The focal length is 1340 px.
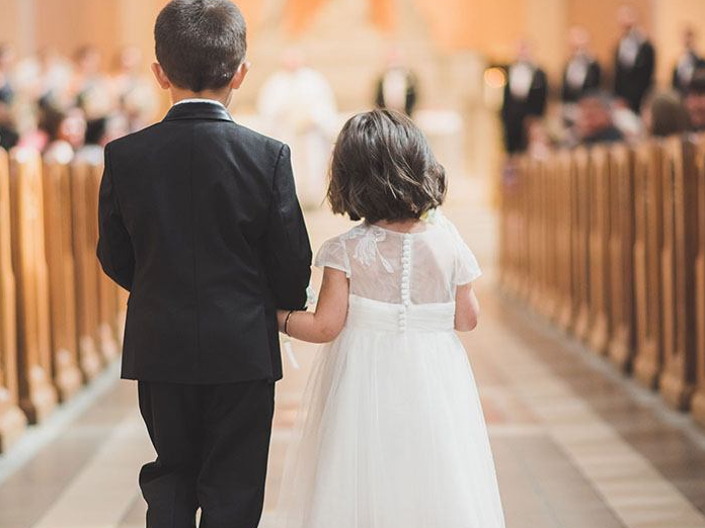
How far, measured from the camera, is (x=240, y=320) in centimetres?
277

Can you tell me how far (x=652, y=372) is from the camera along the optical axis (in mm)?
6562

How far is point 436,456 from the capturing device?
2.94 m

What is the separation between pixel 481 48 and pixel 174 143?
16554mm

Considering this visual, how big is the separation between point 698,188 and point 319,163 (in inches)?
376

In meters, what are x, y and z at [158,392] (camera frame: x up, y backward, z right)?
(-0.27, -2.82, -0.41)

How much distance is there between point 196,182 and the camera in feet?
9.07

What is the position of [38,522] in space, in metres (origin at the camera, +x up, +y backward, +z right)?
(-0.82, -4.23, -1.00)

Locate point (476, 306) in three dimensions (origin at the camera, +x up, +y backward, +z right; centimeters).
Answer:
(-10, -311, 29)

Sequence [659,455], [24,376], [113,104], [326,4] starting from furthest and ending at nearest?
[326,4]
[113,104]
[24,376]
[659,455]

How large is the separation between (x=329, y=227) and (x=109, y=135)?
4786 mm

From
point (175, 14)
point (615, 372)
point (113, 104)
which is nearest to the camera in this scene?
point (175, 14)

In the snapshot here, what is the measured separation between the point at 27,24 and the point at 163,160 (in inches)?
527

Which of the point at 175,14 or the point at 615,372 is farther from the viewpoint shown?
the point at 615,372

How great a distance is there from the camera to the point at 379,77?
16.3 m

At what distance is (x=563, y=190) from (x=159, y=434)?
23.0ft

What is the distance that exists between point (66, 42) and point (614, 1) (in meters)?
7.21

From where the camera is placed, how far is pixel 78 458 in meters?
5.21

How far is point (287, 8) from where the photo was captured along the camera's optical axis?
63.7 feet

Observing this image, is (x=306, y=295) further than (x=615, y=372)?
No

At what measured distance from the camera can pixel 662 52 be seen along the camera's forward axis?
15.8m

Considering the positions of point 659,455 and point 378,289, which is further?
point 659,455

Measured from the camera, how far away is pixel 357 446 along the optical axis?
9.68 ft
